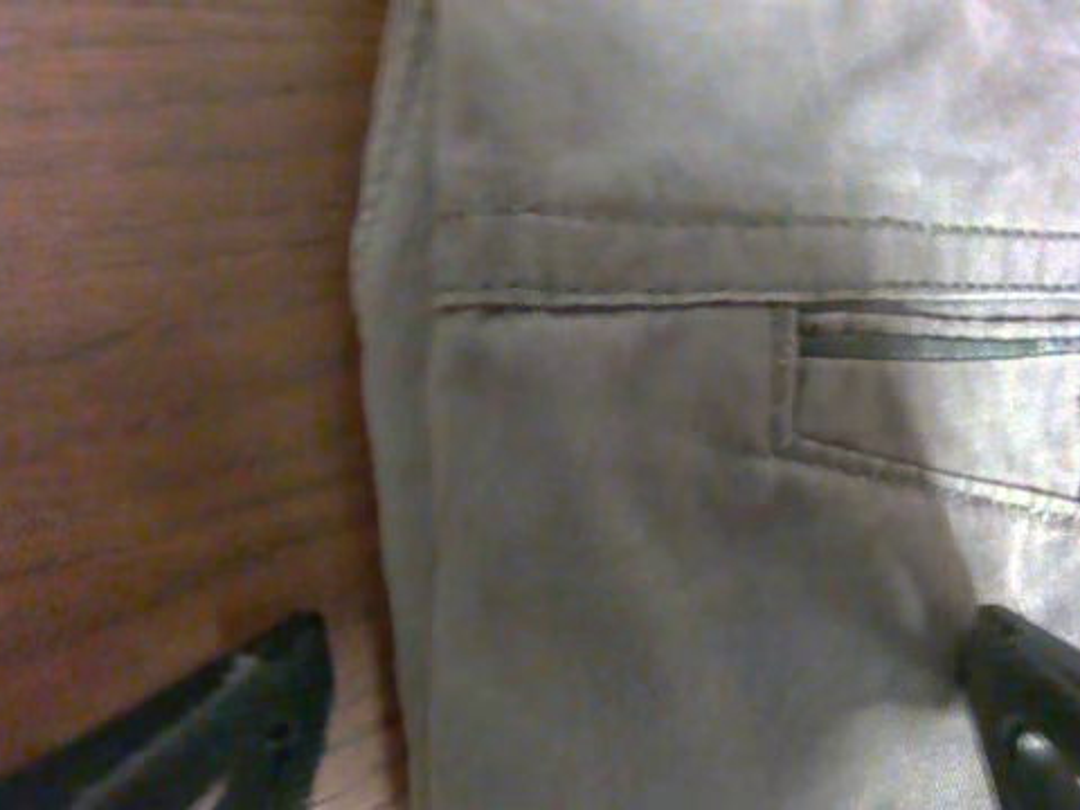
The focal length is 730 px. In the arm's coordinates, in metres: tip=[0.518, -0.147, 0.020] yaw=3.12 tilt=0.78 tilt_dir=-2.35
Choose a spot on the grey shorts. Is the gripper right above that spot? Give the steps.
Grey shorts: at (860, 289)
Where the gripper would land: (639, 670)
Gap right in the image ≈ 0.030 m
Gap up in the image ≈ 0.054 m
Image right, in the arm's axes = (cos(yaw), sin(yaw)) = (cos(3.12), sin(3.12)) = (-1.000, 0.022)
Image up, in the arm's axes = (-sin(yaw), cos(yaw)) = (-0.022, -1.000)
Move = gap right × image right + gap up × image up = 0.030 × (-1.000, 0.022) + 0.054 × (-0.022, -1.000) = (-0.031, -0.053) m
Goal = tip + move = (0.518, -0.147) + (-0.031, -0.053) = (0.487, -0.200) m
Distance to move = √((-0.031)² + (-0.053)²) = 0.061 m
Lined up (within 0.02 m)? 0.061 ≥ 0.02, so no
